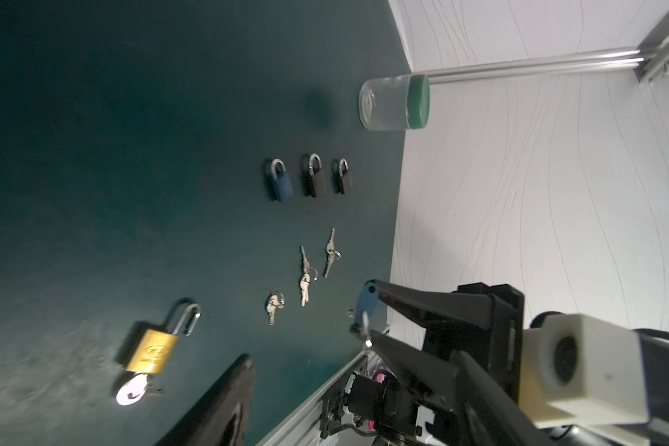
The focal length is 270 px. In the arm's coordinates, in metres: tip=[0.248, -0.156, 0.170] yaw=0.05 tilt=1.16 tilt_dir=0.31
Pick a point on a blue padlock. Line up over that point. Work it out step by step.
Blue padlock: at (280, 179)
Spot straight below the gripper: (93, 282)
Gap right in the picture: about 0.161 m
Gap up in the picture: about 0.043 m
Picture right, in the arm's axes = (cos(yaw), sin(yaw)) = (cos(0.05), sin(0.05)) = (0.999, 0.050)
Picture up, in the arm's axes = (-sin(yaw), cos(yaw)) = (-0.050, 0.999)
Move = gap right * picture right + gap up * picture up = 0.161 * (0.999, 0.050) + 0.043 * (-0.050, 0.999) = (0.159, 0.051) m
New position = tip + move = (0.248, -0.156) + (0.159, 0.051) = (0.407, -0.105) m
Length of the move = sqrt(0.159^2 + 0.051^2) = 0.167 m
Lined up already (within 0.02 m)? 0.167 >= 0.02, so no
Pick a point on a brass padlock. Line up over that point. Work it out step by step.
Brass padlock: at (149, 357)
Spot straight below the gripper: (93, 282)
Gap right in the picture: about 0.015 m
Gap up in the picture: about -0.057 m
Picture right, in the arm's axes = (cos(yaw), sin(yaw)) = (cos(0.05), sin(0.05)) = (0.999, 0.050)
Picture up, in the arm's axes = (-sin(yaw), cos(yaw)) = (-0.050, 0.999)
Move = gap right * picture right + gap up * picture up = 0.015 * (0.999, 0.050) + (-0.057) * (-0.050, 0.999) = (0.018, -0.056) m
New position = tip + move = (0.248, -0.156) + (0.018, -0.056) = (0.266, -0.212) m
Length of the move = sqrt(0.018^2 + (-0.056)^2) = 0.059 m
Lined up already (within 0.02 m)? 0.059 >= 0.02, so no
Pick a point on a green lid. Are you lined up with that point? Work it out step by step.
Green lid: at (418, 96)
Spot straight below the gripper: (93, 282)
Gap right in the picture: about 0.387 m
Gap up in the picture: about 0.150 m
Picture right, in the arm's axes = (cos(yaw), sin(yaw)) = (cos(0.05), sin(0.05)) = (0.999, 0.050)
Picture up, in the arm's axes = (-sin(yaw), cos(yaw)) = (-0.050, 0.999)
Move = gap right * picture right + gap up * picture up = 0.387 * (0.999, 0.050) + 0.150 * (-0.050, 0.999) = (0.379, 0.169) m
New position = tip + move = (0.248, -0.156) + (0.379, 0.169) = (0.627, 0.013) m
Length of the move = sqrt(0.379^2 + 0.169^2) = 0.415 m
Lined up (within 0.02 m)? 0.415 >= 0.02, so no
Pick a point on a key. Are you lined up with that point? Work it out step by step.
Key: at (333, 255)
Spot straight below the gripper: (93, 282)
Gap right in the picture: about 0.288 m
Gap up in the picture: about -0.083 m, ignoring height (the point only appears above the landing spot because of the viewpoint)
Picture right, in the arm's axes = (cos(yaw), sin(yaw)) = (cos(0.05), sin(0.05)) = (0.999, 0.050)
Picture up, in the arm's axes = (-sin(yaw), cos(yaw)) = (-0.050, 0.999)
Move = gap right * picture right + gap up * picture up = 0.288 * (0.999, 0.050) + (-0.083) * (-0.050, 0.999) = (0.292, -0.069) m
New position = tip + move = (0.248, -0.156) + (0.292, -0.069) = (0.540, -0.225) m
Length of the move = sqrt(0.292^2 + (-0.069)^2) = 0.300 m
Lined up (within 0.02 m)? 0.300 >= 0.02, so no
